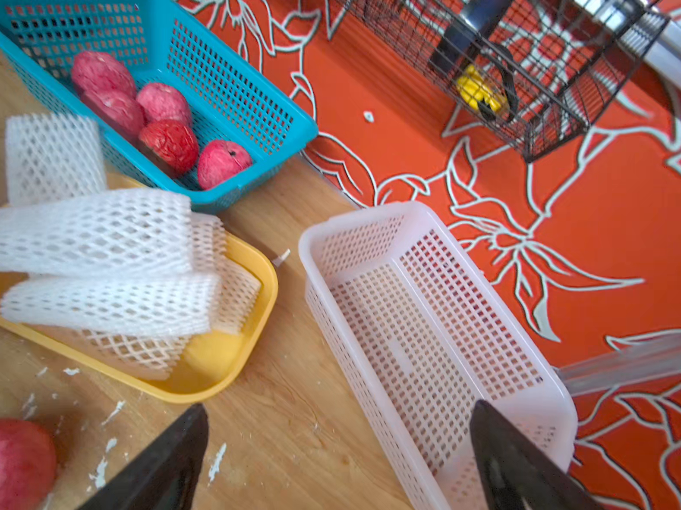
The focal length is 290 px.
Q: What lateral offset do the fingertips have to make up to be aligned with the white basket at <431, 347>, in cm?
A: right 14.2 centimetres
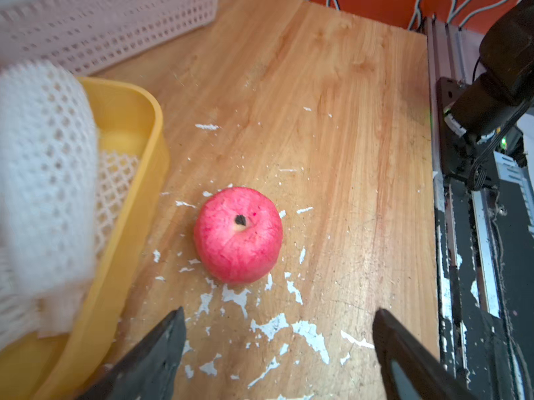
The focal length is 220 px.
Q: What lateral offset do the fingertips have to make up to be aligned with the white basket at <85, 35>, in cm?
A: left 23.1 centimetres
